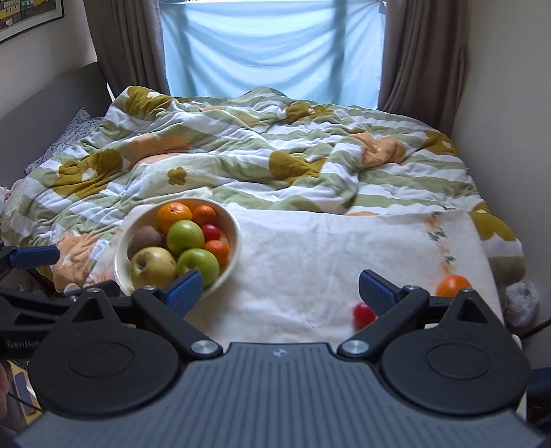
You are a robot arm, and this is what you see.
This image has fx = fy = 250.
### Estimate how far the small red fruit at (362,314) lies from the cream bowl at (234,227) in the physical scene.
Approximately 0.206 meters.

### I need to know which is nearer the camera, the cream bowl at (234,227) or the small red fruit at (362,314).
The small red fruit.

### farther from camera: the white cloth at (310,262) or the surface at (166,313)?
The white cloth at (310,262).

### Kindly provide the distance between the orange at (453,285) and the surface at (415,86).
Approximately 1.219 meters.

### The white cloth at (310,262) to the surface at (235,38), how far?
Approximately 1.381 meters.

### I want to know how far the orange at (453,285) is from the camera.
Approximately 0.266 meters.

